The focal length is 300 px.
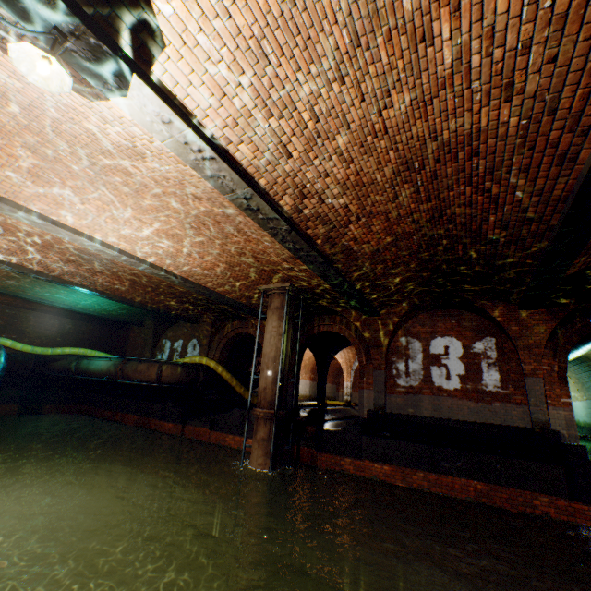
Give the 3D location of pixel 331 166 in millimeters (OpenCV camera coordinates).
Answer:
(574, -2079, 4770)

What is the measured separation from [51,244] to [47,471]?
1483cm

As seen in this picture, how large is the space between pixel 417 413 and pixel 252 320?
836 cm

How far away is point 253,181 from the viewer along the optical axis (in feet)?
16.0

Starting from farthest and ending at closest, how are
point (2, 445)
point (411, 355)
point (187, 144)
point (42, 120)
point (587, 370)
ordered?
point (587, 370) > point (2, 445) > point (411, 355) > point (42, 120) > point (187, 144)

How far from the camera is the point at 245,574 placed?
8172 mm

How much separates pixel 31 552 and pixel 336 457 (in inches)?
469

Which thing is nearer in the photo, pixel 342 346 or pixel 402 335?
pixel 402 335

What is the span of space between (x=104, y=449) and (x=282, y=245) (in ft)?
53.2

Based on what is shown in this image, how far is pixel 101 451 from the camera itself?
51.6 feet

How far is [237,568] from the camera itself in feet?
27.7

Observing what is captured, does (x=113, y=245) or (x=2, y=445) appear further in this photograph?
(x=2, y=445)

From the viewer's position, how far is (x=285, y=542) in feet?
33.0

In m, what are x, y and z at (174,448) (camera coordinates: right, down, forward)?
(-5.45, 6.92, 13.38)

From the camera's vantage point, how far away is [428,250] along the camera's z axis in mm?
7324

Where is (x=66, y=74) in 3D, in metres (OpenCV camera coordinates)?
(-2.11, -2.03, 2.71)

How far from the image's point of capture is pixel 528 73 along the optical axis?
313 cm

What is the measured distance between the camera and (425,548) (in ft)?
26.5

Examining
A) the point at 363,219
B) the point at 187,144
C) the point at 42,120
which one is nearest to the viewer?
the point at 187,144

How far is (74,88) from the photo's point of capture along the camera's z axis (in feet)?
12.1

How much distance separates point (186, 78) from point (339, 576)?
12462 millimetres

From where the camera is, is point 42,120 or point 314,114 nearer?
point 314,114

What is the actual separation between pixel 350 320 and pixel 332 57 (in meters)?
11.1
